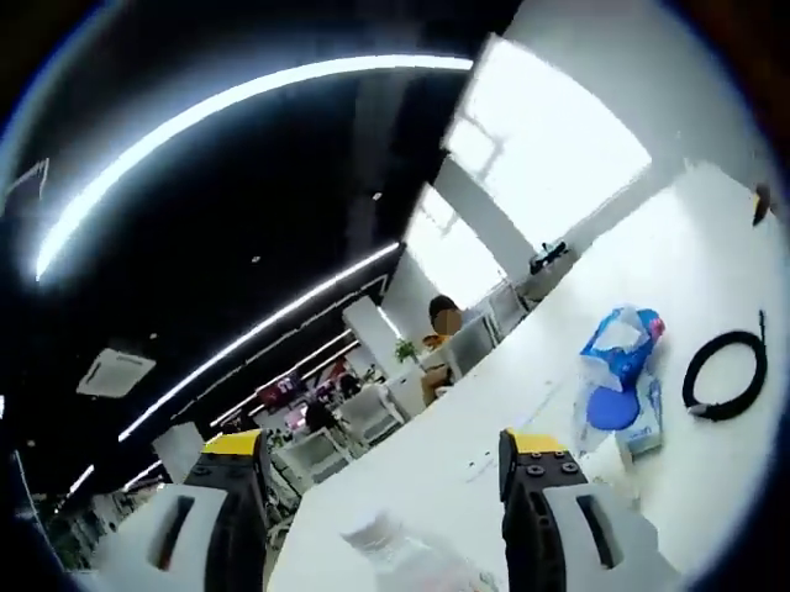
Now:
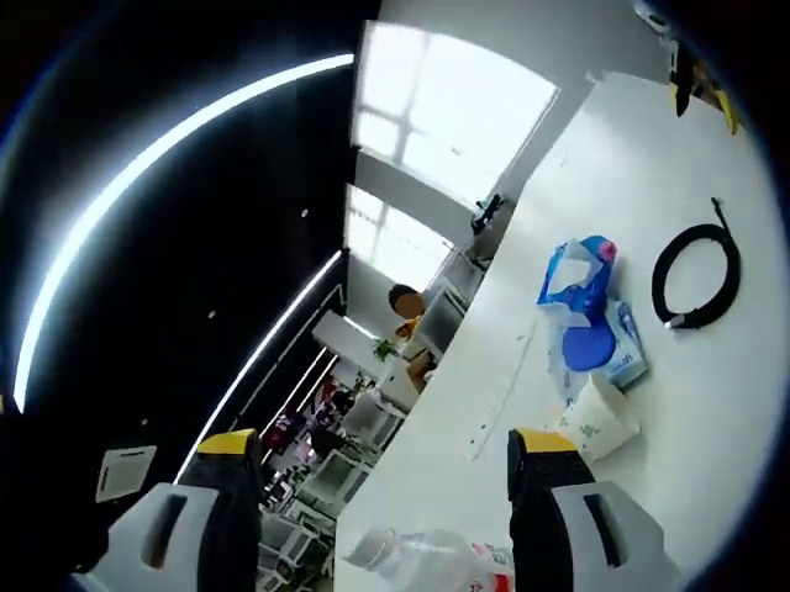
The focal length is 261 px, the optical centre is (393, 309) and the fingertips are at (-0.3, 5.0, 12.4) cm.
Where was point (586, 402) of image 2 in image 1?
[598, 458]
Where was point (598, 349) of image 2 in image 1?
[621, 414]
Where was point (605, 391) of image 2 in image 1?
[621, 451]
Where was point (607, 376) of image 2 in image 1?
[623, 441]
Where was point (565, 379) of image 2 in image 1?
[583, 432]
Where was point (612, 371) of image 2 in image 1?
[629, 437]
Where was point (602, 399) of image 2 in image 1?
[614, 459]
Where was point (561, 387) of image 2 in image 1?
[577, 439]
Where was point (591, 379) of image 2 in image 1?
[608, 439]
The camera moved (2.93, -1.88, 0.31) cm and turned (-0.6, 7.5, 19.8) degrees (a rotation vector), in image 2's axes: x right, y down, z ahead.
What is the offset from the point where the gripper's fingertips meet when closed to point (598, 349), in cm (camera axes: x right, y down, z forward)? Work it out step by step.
Same point in image 1: (621, 414)
Lens distortion: too large to triangulate
Depth ≈ 23.6 cm
Right of the camera ≈ 24.2 cm
Down from the camera ≈ 4.7 cm
From the fingertips = (right, down, depth) - fingertips = (24.2, 4.7, 23.6) - (-0.3, 5.0, 12.4) = (24.5, -0.3, 11.2) cm
Between the fingers? no
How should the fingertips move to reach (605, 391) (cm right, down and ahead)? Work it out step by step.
Same point in image 1: (621, 451)
Lens distortion: too large to triangulate
Depth ≈ 15.2 cm
Right of the camera ≈ 17.2 cm
Down from the camera ≈ 6.7 cm
From the fingertips = (right, down, depth) - fingertips = (17.2, 6.7, 15.2) - (-0.3, 5.0, 12.4) = (17.5, 1.7, 2.8) cm
Between the fingers? no
